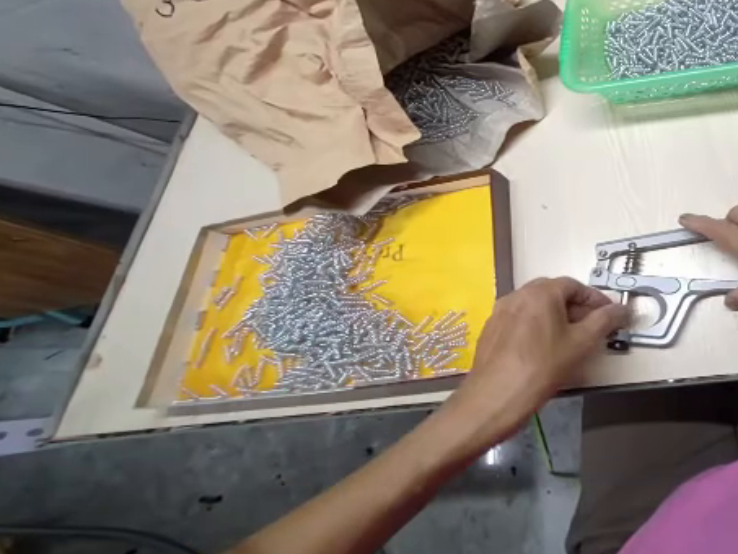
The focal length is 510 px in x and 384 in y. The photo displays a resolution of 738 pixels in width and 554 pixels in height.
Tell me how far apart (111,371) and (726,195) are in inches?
25.73

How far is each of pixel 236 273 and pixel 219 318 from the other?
56 mm

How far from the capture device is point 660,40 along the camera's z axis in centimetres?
35.8

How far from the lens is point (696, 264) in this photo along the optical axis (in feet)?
1.090

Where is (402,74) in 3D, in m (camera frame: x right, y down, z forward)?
(0.017, -0.285, 0.561)

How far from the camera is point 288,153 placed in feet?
2.028

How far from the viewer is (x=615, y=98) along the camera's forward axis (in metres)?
0.381

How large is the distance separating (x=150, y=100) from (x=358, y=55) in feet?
3.562

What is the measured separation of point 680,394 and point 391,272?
312 mm

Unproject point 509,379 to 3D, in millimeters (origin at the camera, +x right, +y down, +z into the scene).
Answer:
(68, 70, 285)

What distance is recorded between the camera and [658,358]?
1.123 feet

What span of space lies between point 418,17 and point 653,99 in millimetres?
248

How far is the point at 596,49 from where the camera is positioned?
1.341 feet

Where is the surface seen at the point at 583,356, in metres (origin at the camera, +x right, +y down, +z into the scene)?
(0.118, 0.066, 0.308)

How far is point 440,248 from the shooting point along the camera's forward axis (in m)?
0.482

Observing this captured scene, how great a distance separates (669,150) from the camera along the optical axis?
1.183ft

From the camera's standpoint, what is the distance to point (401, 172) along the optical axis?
522 millimetres
